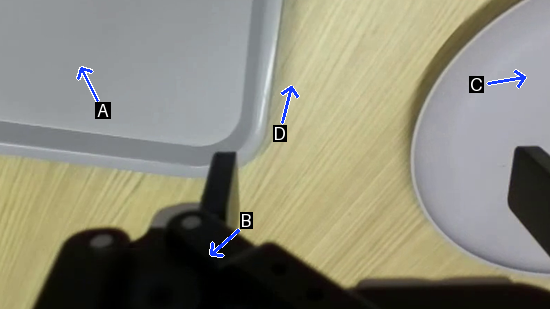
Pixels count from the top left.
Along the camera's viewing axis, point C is 33.9 centimetres out.
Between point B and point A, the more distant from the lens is point A.
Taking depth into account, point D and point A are 15.0 centimetres apart.
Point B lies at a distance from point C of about 30.6 centimetres.
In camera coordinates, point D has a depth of 35.9 centimetres.
